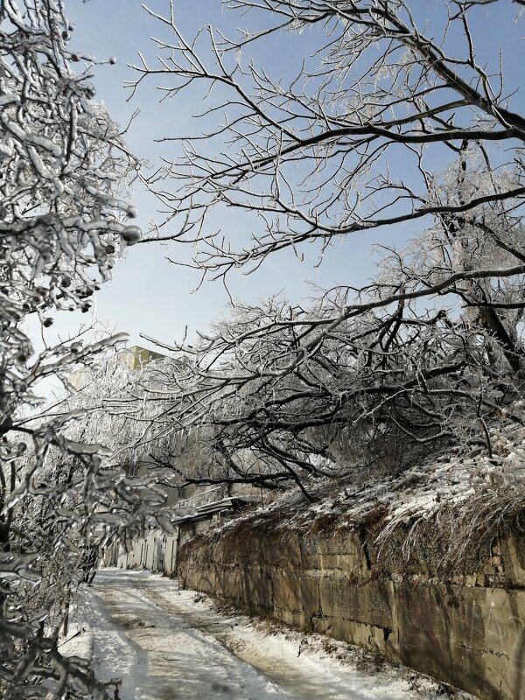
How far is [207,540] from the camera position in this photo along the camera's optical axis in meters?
13.4

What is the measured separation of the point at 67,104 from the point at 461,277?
4.34 metres

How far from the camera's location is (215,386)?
5.43 m

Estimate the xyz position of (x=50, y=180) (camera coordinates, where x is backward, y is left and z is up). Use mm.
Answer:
(-1560, 692, 553)

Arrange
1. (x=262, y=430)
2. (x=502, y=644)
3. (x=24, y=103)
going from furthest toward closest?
(x=262, y=430) → (x=502, y=644) → (x=24, y=103)

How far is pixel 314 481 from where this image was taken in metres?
10.8

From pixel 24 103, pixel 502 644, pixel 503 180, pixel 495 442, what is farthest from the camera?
pixel 503 180

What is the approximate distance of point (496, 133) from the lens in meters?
4.94

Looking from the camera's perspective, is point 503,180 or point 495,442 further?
point 503,180

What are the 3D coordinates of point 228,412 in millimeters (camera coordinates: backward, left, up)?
(-7453, 525, -976)

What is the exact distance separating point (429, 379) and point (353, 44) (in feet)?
14.7

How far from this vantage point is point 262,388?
310 inches

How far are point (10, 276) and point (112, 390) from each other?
4.48m

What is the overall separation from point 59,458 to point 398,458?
5360 millimetres

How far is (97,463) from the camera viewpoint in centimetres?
157

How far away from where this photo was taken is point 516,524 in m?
3.95

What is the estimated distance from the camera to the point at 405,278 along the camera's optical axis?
6.39 m

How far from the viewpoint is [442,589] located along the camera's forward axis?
470 cm

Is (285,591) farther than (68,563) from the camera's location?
Yes

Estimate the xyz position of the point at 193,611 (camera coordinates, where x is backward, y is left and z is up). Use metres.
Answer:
(-11.08, 1.59, -6.05)

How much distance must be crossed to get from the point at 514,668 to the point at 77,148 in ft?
15.9

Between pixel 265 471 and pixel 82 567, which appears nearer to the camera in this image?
pixel 82 567

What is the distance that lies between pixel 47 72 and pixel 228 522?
12.8 meters
